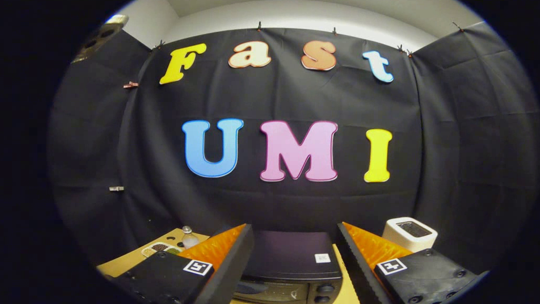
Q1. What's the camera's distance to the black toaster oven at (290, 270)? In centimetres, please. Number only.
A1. 26.3

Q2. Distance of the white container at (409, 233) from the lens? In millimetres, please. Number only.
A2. 340

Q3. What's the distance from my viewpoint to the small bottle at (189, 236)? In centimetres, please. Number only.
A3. 45.0

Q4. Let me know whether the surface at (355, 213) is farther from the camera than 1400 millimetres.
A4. No.

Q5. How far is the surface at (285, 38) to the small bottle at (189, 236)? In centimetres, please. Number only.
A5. 120.1

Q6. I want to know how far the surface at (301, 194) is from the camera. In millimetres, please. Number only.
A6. 779

